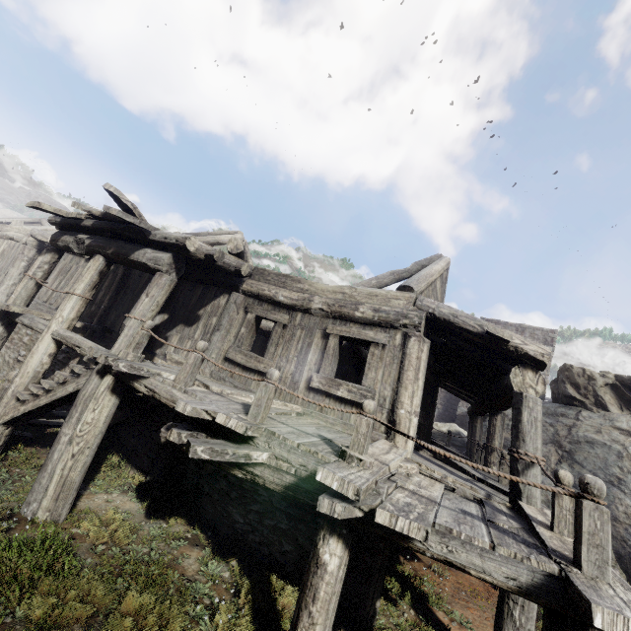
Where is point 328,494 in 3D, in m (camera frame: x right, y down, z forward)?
(0.14, 1.82, 3.20)

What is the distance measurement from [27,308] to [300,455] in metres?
8.16

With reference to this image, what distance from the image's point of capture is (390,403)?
597 cm

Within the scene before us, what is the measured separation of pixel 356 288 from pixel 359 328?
1039 millimetres

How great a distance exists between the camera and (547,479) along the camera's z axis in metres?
11.3

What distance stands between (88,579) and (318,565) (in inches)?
128

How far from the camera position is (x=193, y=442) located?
379 cm

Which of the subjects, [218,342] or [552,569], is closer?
[552,569]

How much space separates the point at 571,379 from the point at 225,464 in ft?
55.7

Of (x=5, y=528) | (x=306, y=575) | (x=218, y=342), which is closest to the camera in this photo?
(x=306, y=575)

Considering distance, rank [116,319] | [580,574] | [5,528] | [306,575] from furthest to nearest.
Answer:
[116,319] > [5,528] > [306,575] > [580,574]

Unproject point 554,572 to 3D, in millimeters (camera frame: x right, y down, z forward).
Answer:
(2056, 2208, 2713)

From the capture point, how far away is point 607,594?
2404mm

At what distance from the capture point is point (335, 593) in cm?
344

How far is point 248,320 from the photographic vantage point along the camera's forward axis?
792 centimetres

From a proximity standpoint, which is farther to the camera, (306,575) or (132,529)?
(132,529)

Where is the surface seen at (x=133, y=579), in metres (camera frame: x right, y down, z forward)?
(-2.56, 3.71, 4.44)

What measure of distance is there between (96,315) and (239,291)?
5543 mm

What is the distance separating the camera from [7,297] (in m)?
13.2

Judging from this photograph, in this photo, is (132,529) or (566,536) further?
(132,529)

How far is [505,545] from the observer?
2967mm

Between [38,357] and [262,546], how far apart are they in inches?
238

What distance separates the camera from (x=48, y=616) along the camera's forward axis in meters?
3.52
